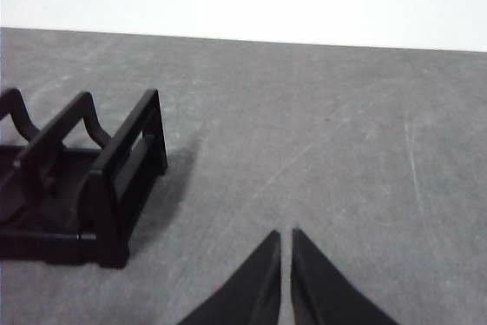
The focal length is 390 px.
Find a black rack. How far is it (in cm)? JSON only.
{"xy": [50, 222], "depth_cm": 25.1}
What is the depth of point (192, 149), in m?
0.39
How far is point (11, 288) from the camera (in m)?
0.24
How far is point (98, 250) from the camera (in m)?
0.26
